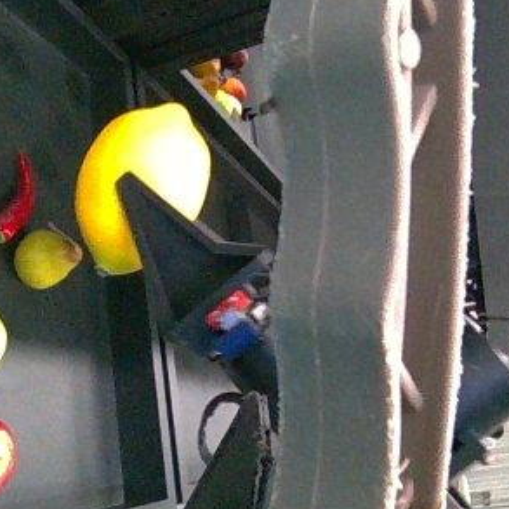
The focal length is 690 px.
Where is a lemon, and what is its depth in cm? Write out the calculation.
Pixel: (46, 254)
Edge pixels: (22, 280), (66, 236)
Size in pixels = √((66 − 22)² + (280 − 236)²) = 62 px
Physical size ≈ 7.2 cm
Depth = focal length × physical size ÷ size in pixels = 690 × 7.2 ÷ 62 = 80.1 cm
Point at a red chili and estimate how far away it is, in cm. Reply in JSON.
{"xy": [16, 212], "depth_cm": 80.4}
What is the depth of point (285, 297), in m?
0.060
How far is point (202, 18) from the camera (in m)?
1.091
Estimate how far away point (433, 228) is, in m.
0.063
